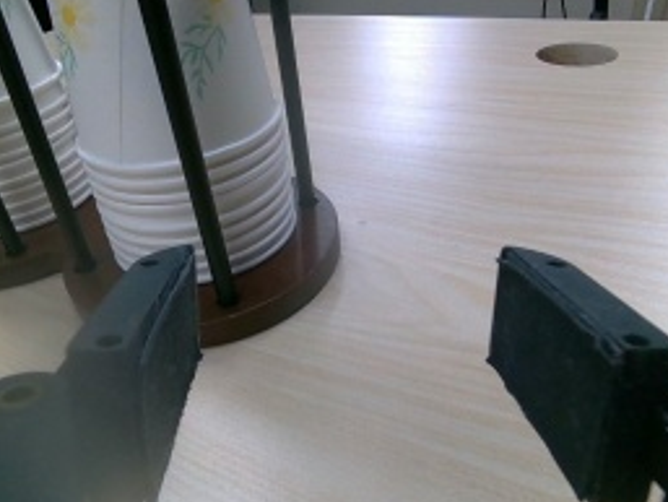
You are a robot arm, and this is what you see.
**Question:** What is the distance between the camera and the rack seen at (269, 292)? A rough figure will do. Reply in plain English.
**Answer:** The camera is separated from the rack seen at (269, 292) by 7 inches.

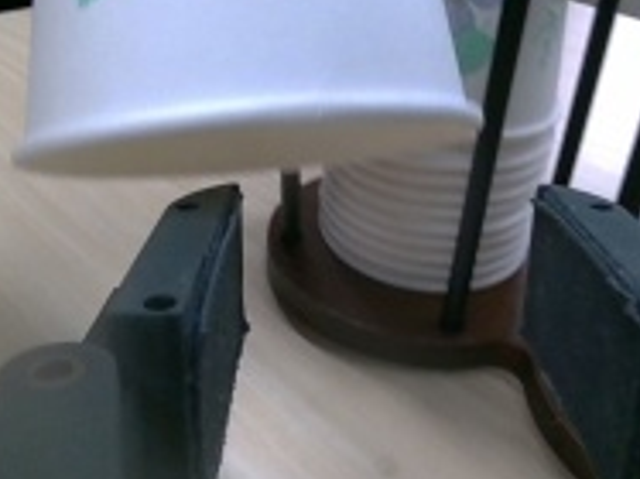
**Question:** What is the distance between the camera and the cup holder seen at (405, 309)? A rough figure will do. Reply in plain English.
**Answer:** The camera is separated from the cup holder seen at (405, 309) by 9 inches.

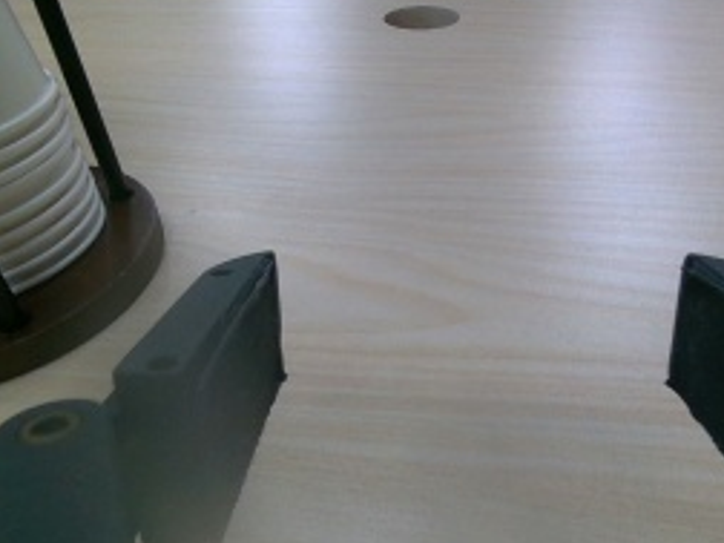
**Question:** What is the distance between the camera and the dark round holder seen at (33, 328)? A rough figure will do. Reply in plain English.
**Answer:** The camera is separated from the dark round holder seen at (33, 328) by 7 inches.

